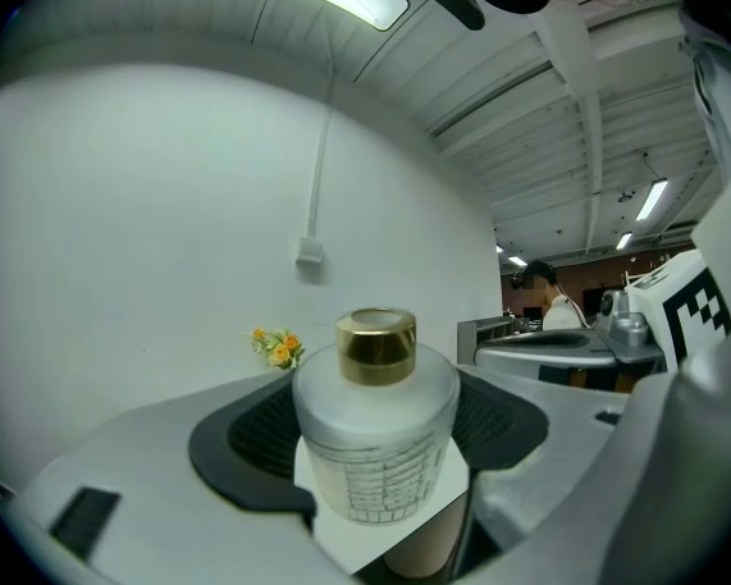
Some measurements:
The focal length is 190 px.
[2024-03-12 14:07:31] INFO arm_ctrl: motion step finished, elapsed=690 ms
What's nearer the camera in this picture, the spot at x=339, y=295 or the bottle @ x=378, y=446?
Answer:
the bottle @ x=378, y=446
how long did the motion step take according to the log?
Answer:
it took 690 ms.
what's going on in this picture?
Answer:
a gripper is holding a frosted container in front of a plain wall, with some flowers behind it and a workspace with a person off to the right.
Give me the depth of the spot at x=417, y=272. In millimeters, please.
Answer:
1046 millimetres
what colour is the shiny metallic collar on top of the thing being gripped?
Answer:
gold
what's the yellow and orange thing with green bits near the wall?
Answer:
a bunch of flowers
